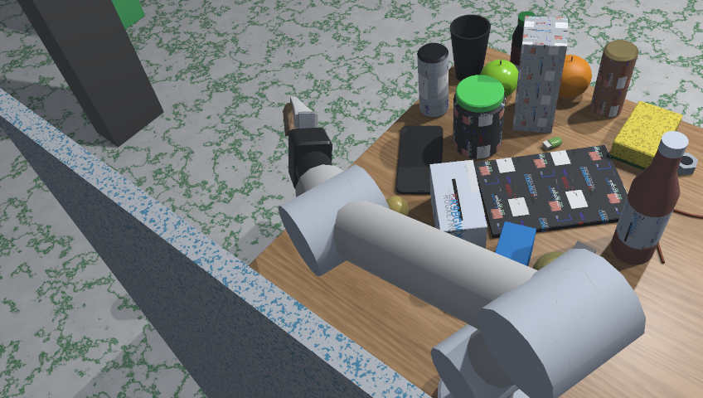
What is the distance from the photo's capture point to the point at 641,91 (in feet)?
6.635

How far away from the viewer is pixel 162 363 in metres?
1.618

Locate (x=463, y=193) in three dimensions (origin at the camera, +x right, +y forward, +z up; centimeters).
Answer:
(16.6, 94.0, 0.8)

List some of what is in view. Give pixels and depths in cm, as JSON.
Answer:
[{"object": "can", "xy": [613, 78], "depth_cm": 104.2}, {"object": "plug", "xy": [552, 143], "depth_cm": 107.6}, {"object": "sponge", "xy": [643, 134], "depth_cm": 103.0}]

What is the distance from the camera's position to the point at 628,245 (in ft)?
2.958

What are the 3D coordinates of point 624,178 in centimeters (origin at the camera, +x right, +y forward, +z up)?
(44.3, 102.7, 3.3)

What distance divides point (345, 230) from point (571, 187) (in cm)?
51.2

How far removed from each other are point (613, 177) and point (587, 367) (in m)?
0.603

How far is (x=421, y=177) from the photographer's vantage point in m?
1.068

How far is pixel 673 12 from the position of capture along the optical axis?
2.246 meters

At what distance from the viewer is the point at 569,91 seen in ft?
3.663

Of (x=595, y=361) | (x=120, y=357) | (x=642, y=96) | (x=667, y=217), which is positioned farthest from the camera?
(x=642, y=96)

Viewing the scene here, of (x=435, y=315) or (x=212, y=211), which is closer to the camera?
(x=435, y=315)

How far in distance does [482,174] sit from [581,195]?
0.523ft

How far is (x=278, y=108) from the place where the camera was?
2174 mm

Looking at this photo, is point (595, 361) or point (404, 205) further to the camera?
point (404, 205)

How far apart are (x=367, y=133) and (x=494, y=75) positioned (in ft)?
3.085

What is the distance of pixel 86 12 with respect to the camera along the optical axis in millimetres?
1833
